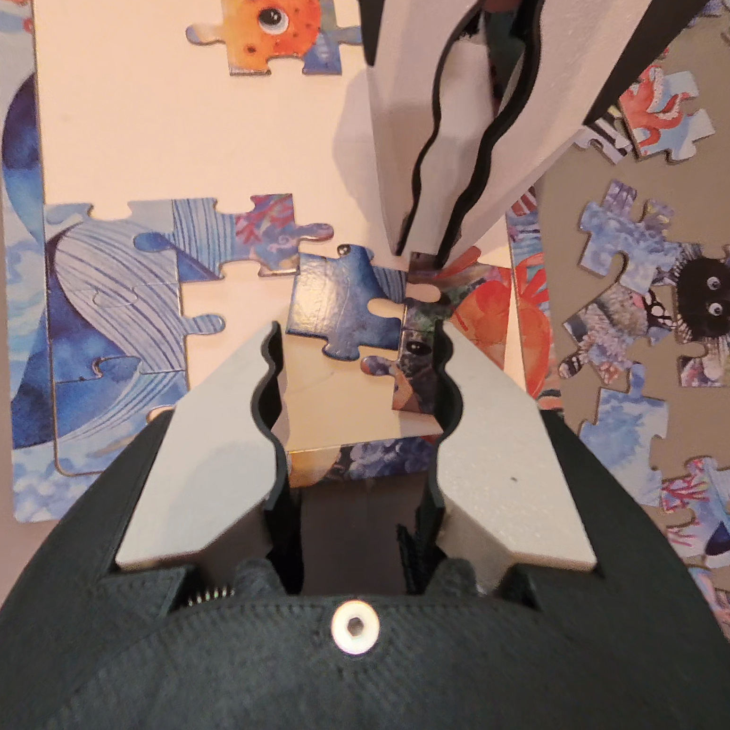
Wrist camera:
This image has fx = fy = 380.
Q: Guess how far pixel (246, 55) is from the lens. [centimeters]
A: 15.8 cm
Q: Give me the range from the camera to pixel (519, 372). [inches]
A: 6.6 in
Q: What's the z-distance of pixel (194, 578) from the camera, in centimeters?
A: 6.1 cm
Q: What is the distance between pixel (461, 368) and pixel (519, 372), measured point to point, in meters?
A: 0.074 m
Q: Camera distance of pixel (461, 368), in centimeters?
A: 10.6 cm
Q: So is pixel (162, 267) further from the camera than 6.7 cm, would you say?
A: yes
